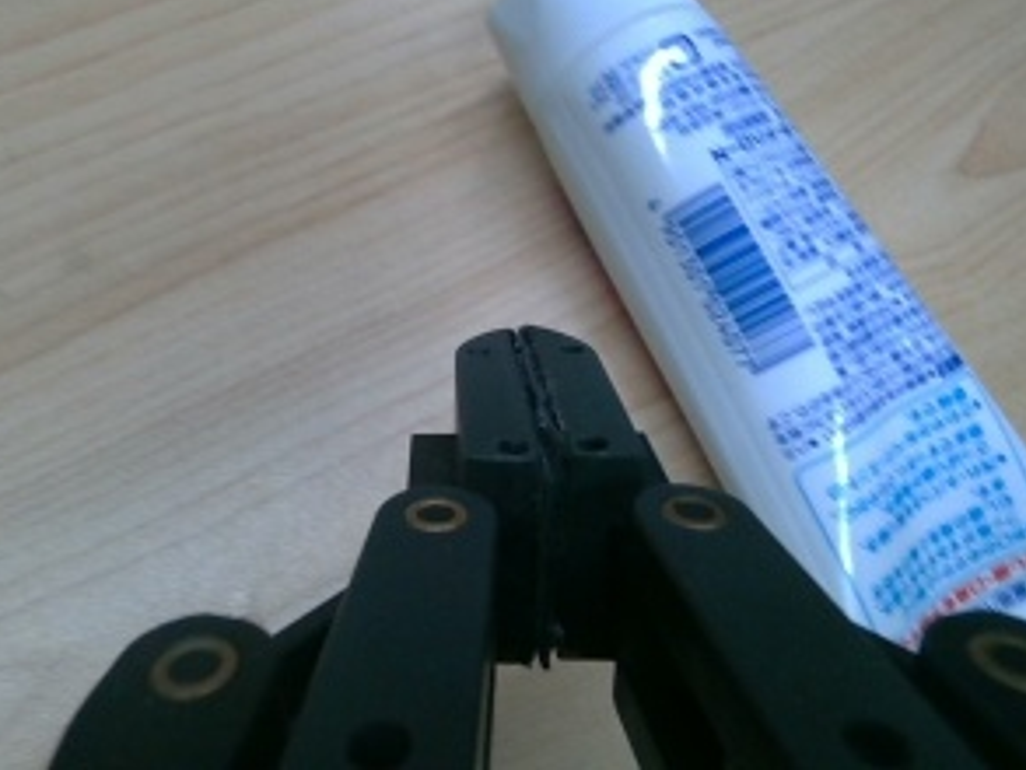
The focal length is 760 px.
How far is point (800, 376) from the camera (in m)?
0.13
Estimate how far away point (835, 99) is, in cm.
18.2
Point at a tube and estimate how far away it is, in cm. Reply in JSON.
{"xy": [779, 281], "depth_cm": 13.0}
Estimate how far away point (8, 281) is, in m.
0.15
